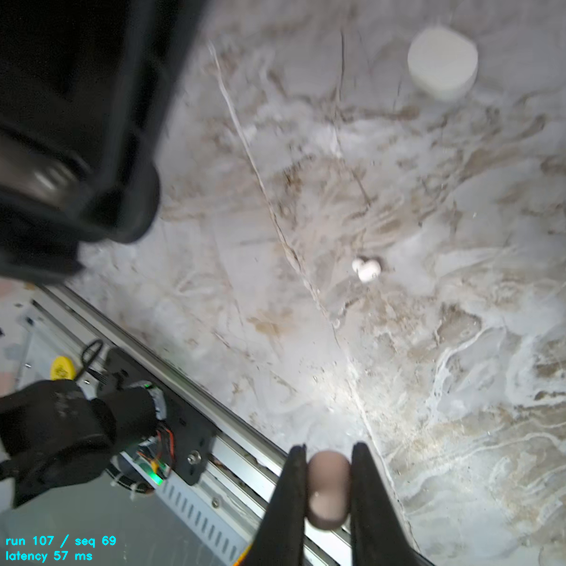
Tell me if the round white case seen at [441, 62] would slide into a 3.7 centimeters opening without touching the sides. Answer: No
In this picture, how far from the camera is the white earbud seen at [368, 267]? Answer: 28.5 centimeters
